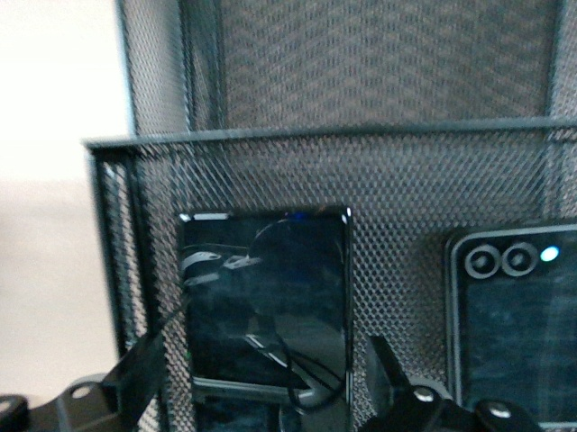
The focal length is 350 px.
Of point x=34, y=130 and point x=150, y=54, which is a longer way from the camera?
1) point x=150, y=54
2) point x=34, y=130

2)

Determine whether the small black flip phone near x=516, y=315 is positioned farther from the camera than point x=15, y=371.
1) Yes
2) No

2)

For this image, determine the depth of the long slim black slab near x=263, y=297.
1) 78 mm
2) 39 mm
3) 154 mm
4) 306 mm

3)

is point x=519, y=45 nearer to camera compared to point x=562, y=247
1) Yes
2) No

2)

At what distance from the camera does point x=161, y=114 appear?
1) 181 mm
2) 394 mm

1)

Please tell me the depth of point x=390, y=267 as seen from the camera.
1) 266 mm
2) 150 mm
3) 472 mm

1)

